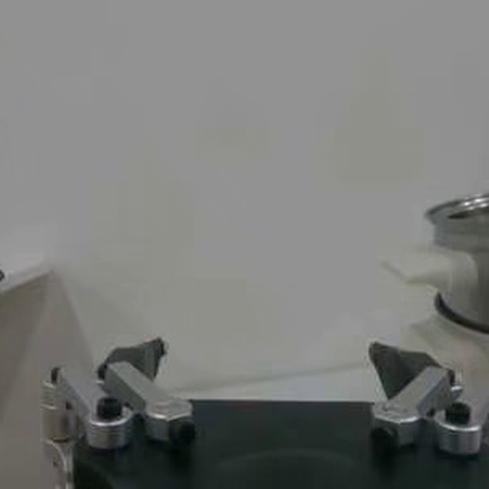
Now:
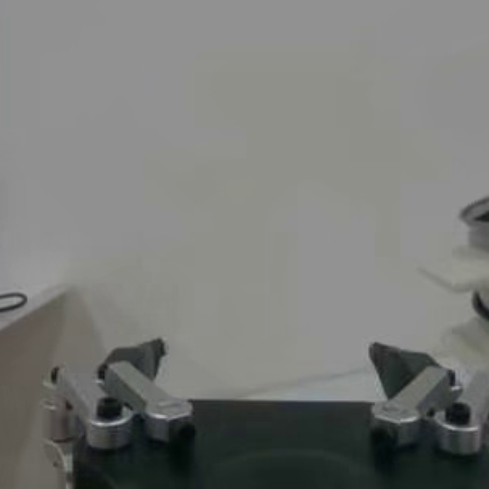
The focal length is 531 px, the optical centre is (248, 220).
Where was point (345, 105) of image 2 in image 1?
[332, 103]
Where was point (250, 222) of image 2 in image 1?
[232, 214]
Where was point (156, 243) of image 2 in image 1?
[139, 230]
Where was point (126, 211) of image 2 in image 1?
[111, 197]
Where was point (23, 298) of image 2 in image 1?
[0, 274]
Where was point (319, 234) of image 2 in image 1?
[300, 229]
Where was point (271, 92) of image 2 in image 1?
[260, 87]
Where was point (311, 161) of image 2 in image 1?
[296, 157]
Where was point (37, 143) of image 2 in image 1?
[27, 125]
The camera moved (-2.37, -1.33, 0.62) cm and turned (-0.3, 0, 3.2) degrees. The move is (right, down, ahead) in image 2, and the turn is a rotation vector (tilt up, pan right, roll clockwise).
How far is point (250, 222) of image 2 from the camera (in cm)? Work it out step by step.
Same point in image 1: (232, 214)
Lens distortion: small
Corrected for the turn = (232, 214) rotated by (0.3, 0, -3.2) degrees = (232, 212)
Disparity in x = 232 - 250 = -18 px
Pixels from centre = 232 - 248 = -16 px
Depth = (focal length * move right - pixels from centre * move ahead) / disparity = (531 * (-2.37) - (-16) * 0.62) / (-18) = (-1258.47 - (-9.92)) / (-18) = -1248.55 / (-18) = 69.4 cm
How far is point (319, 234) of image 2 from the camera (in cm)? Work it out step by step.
Same point in image 1: (300, 229)
Lens distortion: small
Corrected for the turn = (300, 229) rotated by (0.3, 0, -3.2) degrees = (300, 223)
Disparity in x = 300 - 319 = -19 px
Pixels from centre = 300 - 248 = 52 px
Depth = (focal length * move right - pixels from centre * move ahead) / disparity = (531 * (-2.37) - 52 * 0.62) / (-19) = (-1258.47 - 32.24) / (-19) = -1290.71 / (-19) = 67.9 cm
